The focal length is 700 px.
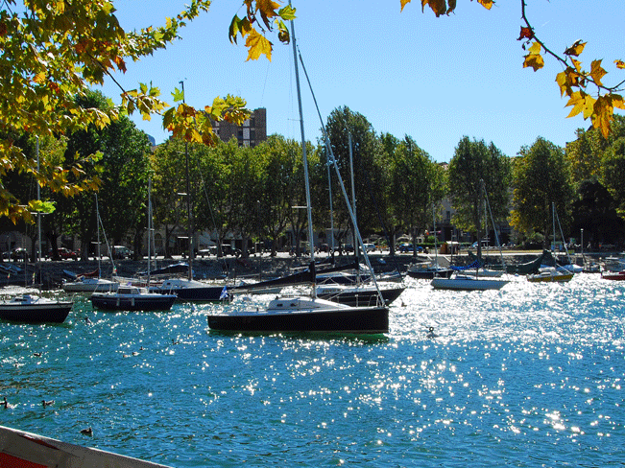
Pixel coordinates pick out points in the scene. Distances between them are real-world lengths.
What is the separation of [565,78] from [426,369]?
21.0m

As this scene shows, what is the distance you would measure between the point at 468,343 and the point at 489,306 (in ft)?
62.8

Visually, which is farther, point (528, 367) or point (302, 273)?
point (302, 273)

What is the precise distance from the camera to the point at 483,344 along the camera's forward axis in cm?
3082

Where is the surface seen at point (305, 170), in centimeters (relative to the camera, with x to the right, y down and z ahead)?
(-37, -336, 3714)

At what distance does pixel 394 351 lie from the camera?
28.9 metres

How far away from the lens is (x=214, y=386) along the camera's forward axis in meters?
21.3

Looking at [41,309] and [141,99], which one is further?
[41,309]

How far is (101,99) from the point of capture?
214ft

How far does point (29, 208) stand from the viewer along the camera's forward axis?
913cm

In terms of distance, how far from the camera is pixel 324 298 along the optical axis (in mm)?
38245

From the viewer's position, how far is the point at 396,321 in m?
40.4

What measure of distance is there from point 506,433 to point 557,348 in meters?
14.9

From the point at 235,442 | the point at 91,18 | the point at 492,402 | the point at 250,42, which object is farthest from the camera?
the point at 492,402

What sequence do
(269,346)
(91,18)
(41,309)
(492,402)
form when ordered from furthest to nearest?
(41,309), (269,346), (492,402), (91,18)

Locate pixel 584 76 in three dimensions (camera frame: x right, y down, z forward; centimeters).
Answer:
(170, -99, 450)

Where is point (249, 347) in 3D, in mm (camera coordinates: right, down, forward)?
(-2753, 4942, 30096)

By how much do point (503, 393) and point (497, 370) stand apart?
406 centimetres

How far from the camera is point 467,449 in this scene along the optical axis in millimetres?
14654

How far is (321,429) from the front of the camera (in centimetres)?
1629

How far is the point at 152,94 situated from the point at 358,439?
9.85 meters

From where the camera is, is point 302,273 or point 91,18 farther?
point 302,273

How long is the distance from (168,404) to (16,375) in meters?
6.87
